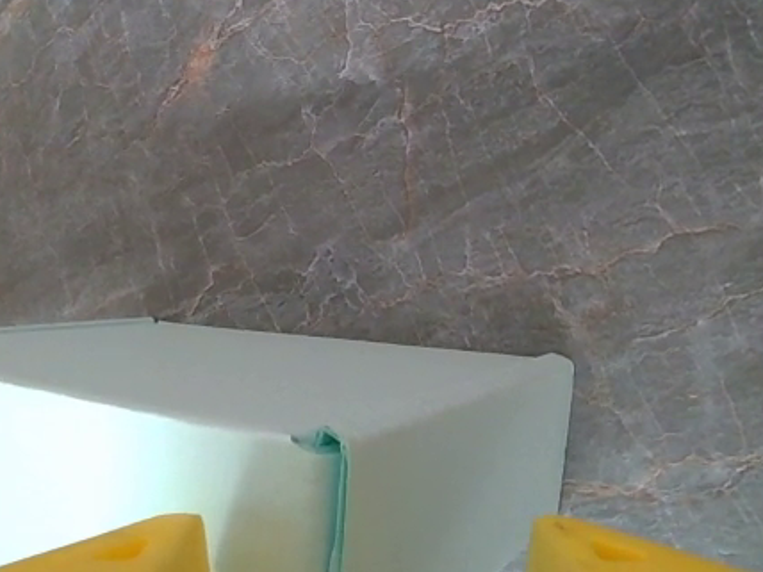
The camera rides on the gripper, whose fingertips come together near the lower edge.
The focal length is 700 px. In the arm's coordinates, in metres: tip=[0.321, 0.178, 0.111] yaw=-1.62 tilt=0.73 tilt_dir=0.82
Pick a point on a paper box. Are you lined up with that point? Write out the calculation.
Paper box: at (364, 478)
Where the gripper would land, going straight down: (368, 546)
Error right in the picture ~ 0.001 m
Error up in the picture ~ 0.009 m
Picture right, in the arm's axes = (cos(yaw), sin(yaw)) = (cos(-1.62), sin(-1.62)) = (-0.049, -0.999)
Picture up, in the arm's axes = (-sin(yaw), cos(yaw)) = (0.999, -0.049)
Move = error right * picture right + error up * picture up = 0.001 * (-0.049, -0.999) + 0.009 * (0.999, -0.049) = (0.009, -0.001) m
New position = tip + move = (0.321, 0.178) + (0.009, -0.001) = (0.330, 0.177) m
Distance to move = sqrt(0.009**2 + (-0.001)**2) = 0.009 m
Lined up (within 0.02 m)? 0.009 < 0.02, so yes
